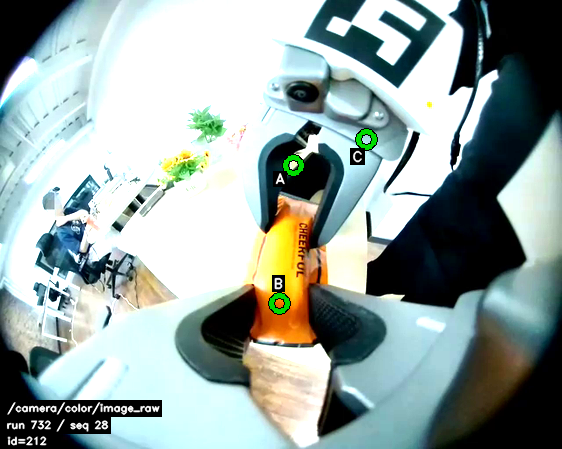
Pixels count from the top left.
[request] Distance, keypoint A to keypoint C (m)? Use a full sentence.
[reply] The estimated distance from keypoint C to keypoint A is 0.452 m.
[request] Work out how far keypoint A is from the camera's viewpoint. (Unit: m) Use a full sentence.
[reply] Measured from the camera, keypoint A is 0.490 m away.
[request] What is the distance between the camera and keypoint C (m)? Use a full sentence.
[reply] Relative to the camera, keypoint C sits at a depth of 0.070 m.
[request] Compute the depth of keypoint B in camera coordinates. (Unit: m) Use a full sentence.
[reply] Keypoint B is at a depth of 0.085 m.
